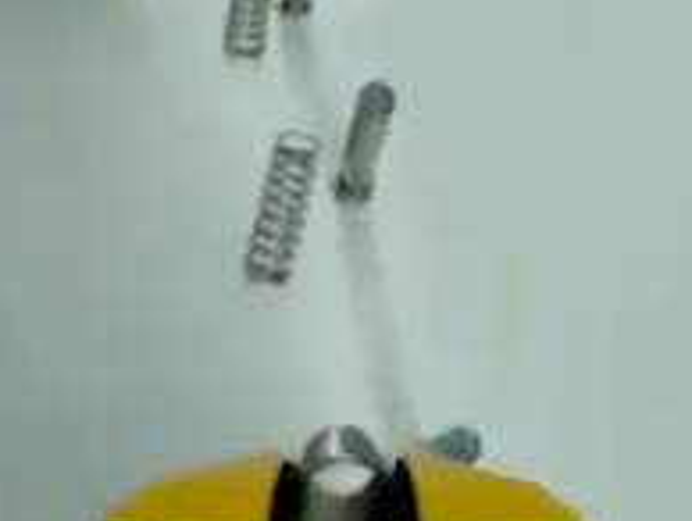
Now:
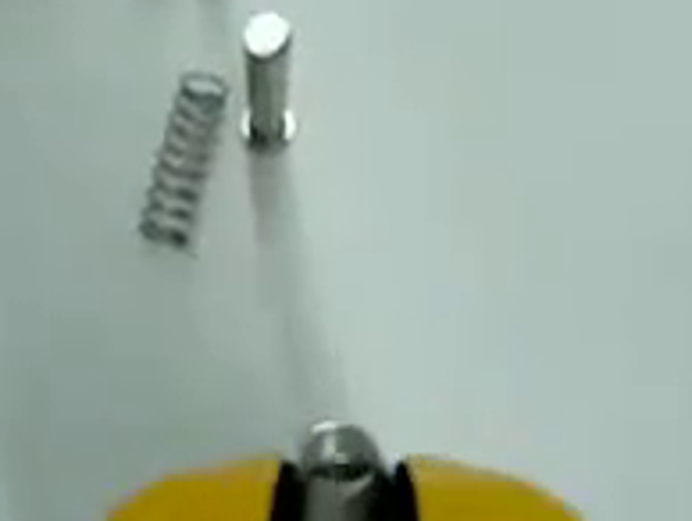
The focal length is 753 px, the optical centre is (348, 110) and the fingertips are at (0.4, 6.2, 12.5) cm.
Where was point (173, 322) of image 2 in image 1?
[271, 353]
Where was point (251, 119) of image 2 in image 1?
[341, 173]
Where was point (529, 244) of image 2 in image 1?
[577, 285]
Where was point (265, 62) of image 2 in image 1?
[366, 123]
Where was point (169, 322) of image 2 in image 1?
[268, 353]
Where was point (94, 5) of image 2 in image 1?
[190, 70]
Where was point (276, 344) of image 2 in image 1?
[361, 374]
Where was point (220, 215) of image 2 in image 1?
[314, 258]
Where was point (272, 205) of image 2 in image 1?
[361, 250]
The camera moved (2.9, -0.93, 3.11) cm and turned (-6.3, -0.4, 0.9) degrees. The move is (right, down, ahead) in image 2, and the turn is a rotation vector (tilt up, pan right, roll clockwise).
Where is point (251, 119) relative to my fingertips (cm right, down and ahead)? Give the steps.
Same point in image 1: (341, 173)
Lens distortion: small
Corrected for the turn = (341, 173) rotated by (6.3, 0.4, -0.9) degrees = (347, 90)
Parallax in x = 347 - 251 = 96 px
Pixels from centre = 347 - 348 = -1 px
Depth = (focal length * move right - pixels from centre * move ahead) / parallax = (753 * 2.9 - (-1) * 3.11) / 96 = (2183.7 - (-3.11)) / 96 = 2186.81 / 96 = 22.8 cm
Right of the camera = (x - centre x) * depth / focal length = (251 - 348) * 22.8 / 753 = -2.9 cm
Down from the camera = (y - centre y) * depth / focal length = (119 - 110) * 22.8 / 753 = 0.3 cm
From the fingertips = (right, down, depth) - fingertips = (-2.9, 0.3, 22.8) - (0.4, 6.2, 12.5) = (-3.3, -5.9, 10.3) cm
Between the fingers? no
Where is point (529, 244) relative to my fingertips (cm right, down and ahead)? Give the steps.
Same point in image 1: (577, 285)
Lens distortion: too large to triangulate
Depth by eye ~ 22.6 cm
Right of the camera ~ 5.6 cm
Down from the camera ~ 4.2 cm
From the fingertips = (right, down, depth) - fingertips = (5.6, 4.2, 22.6) - (0.4, 6.2, 12.5) = (5.2, -2.0, 10.1) cm
Between the fingers? no
